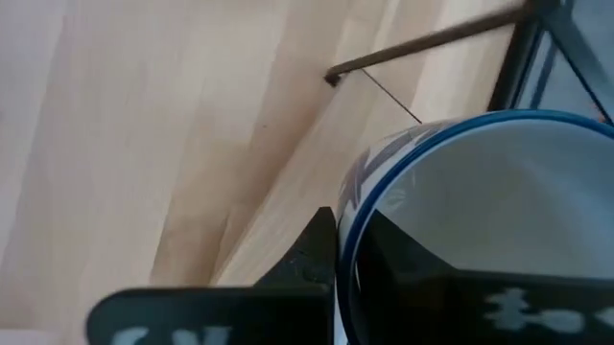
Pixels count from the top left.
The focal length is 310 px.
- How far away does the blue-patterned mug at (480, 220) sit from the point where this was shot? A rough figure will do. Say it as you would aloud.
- Twelve centimetres.
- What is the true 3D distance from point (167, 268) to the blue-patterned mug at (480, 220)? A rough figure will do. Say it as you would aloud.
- Twenty-three centimetres.
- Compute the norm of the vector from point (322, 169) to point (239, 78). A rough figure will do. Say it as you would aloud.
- Ten centimetres.
